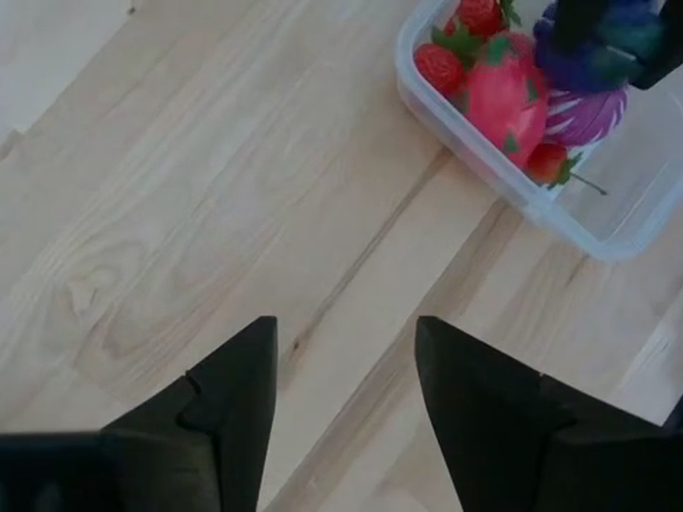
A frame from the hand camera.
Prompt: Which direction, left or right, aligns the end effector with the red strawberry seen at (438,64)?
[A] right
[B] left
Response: [A] right

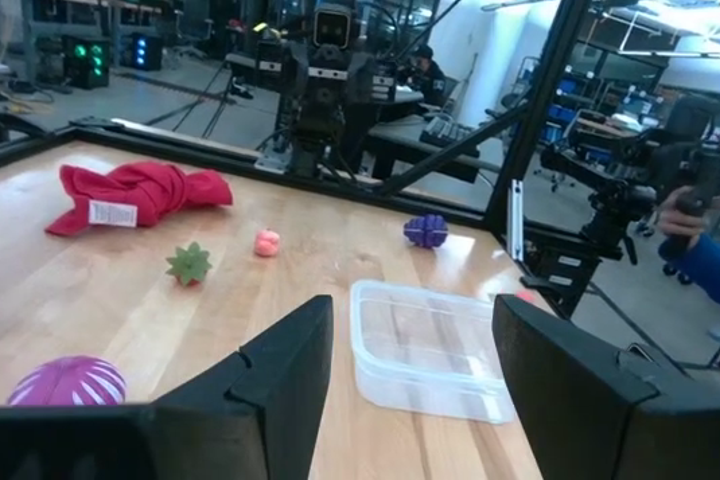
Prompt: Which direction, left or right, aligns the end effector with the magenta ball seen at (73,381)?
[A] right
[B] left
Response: [B] left

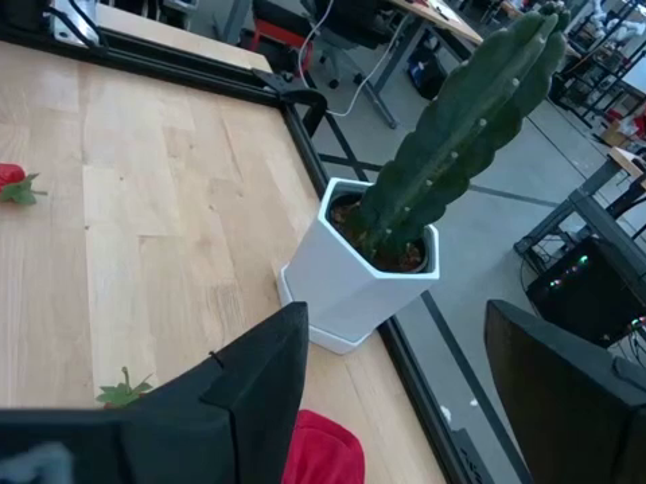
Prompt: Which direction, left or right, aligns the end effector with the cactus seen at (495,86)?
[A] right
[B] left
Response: [A] right

